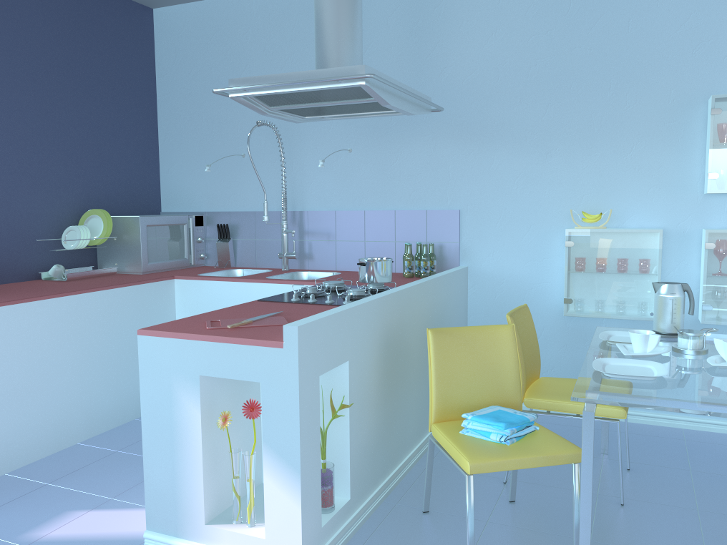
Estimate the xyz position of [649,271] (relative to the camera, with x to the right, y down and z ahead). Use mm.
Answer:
(1397, -5, 3102)

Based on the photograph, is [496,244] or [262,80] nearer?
[262,80]

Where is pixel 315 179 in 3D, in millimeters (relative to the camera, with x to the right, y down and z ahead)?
(-297, -582, 3958)

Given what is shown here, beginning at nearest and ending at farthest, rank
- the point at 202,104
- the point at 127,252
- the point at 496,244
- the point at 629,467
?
the point at 629,467 < the point at 496,244 < the point at 127,252 < the point at 202,104

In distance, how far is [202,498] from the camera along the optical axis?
6.66ft

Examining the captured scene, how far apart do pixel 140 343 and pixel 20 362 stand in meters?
1.09

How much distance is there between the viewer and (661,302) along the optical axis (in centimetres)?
264

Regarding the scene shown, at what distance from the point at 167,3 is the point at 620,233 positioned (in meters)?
3.21

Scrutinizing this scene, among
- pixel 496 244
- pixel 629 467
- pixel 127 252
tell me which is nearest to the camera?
pixel 629 467

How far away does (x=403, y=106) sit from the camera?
2.63 meters

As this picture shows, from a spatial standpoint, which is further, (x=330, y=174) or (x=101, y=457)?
(x=330, y=174)

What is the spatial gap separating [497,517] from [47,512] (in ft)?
5.55

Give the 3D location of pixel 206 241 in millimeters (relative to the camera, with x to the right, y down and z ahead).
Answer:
(-1070, -212, 4322)

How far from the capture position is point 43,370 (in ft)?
9.57

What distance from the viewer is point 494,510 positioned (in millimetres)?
2391

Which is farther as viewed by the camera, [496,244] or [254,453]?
[496,244]

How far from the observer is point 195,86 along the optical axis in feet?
13.9

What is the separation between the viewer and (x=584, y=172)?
3.33m

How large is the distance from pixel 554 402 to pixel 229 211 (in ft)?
8.43

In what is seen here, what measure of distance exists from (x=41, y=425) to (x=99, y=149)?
1.80 metres

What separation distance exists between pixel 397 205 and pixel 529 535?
6.78 feet

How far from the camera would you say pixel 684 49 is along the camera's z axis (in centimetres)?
309

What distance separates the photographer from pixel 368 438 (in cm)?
235
